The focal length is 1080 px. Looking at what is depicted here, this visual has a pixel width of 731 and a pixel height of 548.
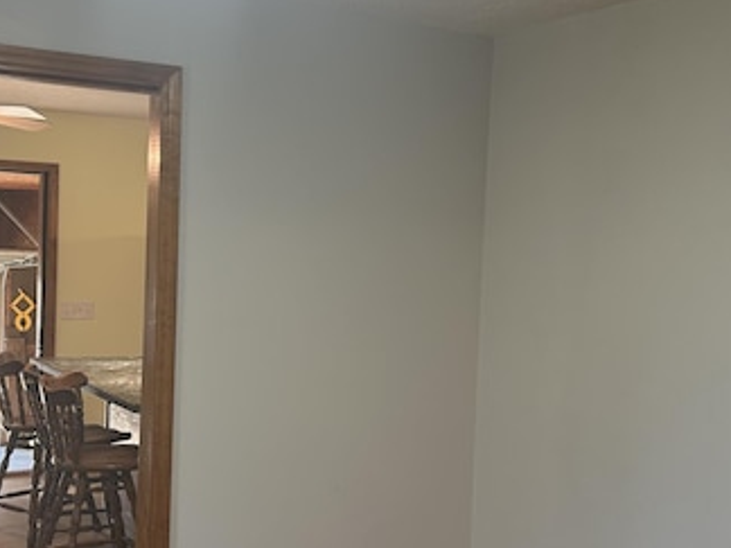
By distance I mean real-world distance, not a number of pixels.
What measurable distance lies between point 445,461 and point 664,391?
1.05 m

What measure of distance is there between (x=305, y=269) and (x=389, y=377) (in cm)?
50

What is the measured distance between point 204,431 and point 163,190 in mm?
775

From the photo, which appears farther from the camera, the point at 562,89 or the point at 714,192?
the point at 562,89

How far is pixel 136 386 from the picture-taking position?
5056 millimetres

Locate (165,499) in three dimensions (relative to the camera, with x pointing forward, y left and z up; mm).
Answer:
(3415, 624, -708)

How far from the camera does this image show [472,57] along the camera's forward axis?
12.8ft

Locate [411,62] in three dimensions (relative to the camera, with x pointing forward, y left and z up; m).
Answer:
(3.79, -0.16, 0.74)

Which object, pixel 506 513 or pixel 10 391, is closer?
pixel 506 513

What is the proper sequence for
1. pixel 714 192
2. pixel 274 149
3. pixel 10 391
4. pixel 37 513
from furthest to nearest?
pixel 10 391
pixel 37 513
pixel 274 149
pixel 714 192

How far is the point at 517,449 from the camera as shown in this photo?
12.3 ft

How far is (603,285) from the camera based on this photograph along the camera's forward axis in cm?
340

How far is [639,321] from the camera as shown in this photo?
3.24 meters

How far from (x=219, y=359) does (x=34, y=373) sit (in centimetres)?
230

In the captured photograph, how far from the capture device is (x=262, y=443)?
3580mm

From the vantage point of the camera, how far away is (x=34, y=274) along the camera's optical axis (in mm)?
7847

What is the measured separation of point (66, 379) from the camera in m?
4.51

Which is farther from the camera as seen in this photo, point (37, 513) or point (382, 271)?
point (37, 513)

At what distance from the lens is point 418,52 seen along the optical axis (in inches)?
150

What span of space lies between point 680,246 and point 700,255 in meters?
0.08

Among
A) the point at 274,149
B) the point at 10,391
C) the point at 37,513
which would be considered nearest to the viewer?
the point at 274,149

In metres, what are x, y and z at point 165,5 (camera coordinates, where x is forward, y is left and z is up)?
(3.38, 0.61, 0.82)

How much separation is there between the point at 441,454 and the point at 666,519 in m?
1.01
